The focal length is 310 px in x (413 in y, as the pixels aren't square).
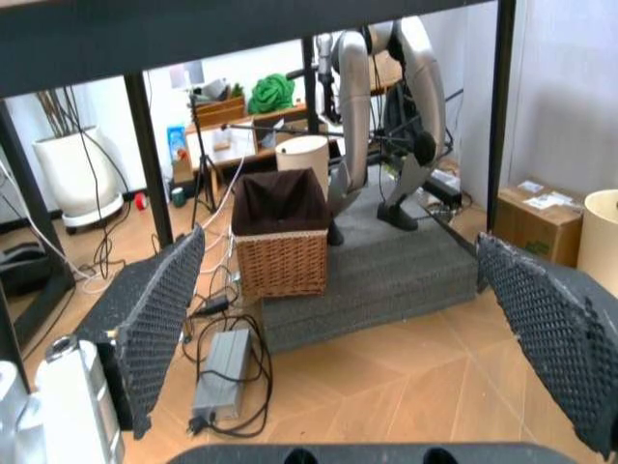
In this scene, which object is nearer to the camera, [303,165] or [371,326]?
[371,326]

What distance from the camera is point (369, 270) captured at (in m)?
1.155

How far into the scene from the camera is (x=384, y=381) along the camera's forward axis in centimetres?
93.2

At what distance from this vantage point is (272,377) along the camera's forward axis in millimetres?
1000

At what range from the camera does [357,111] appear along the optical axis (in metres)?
1.040

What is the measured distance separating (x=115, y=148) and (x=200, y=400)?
2130mm

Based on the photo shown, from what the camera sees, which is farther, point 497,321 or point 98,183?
point 98,183

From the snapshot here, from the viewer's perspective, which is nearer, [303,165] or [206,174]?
[303,165]

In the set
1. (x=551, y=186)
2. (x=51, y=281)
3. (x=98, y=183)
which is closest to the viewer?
(x=551, y=186)

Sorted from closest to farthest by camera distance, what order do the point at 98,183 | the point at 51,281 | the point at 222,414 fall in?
the point at 222,414, the point at 51,281, the point at 98,183

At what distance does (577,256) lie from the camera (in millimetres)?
1035

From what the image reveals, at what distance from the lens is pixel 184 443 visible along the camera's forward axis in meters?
0.868

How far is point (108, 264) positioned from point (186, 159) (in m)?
0.834

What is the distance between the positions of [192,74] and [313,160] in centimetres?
102.0

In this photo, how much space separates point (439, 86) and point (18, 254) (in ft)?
6.745

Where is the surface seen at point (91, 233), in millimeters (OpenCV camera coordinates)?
(-1521, 21, 2172)

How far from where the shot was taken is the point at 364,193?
5.503ft

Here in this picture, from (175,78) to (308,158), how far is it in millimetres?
1053

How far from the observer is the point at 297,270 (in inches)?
41.51

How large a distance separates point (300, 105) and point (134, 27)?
7.293 ft

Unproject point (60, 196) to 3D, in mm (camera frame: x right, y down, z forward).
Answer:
(-1648, -164, 2056)

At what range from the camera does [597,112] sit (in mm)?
1038

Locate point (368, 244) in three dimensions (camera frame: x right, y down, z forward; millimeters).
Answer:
(259, 44, 1292)
